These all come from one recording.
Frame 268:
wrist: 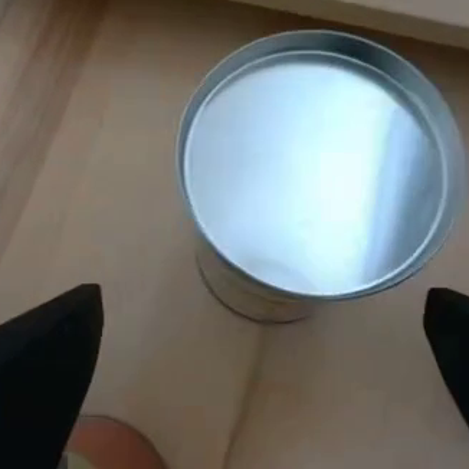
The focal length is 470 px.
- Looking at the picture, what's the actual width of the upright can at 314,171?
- approx. 2.8 inches
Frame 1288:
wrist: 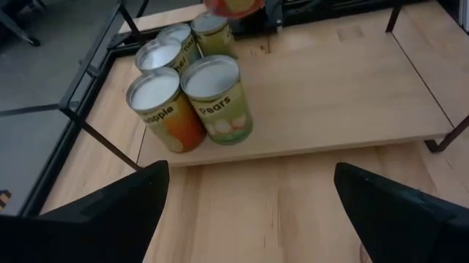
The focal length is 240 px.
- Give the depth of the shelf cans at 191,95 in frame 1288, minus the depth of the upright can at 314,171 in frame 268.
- 5.7 inches
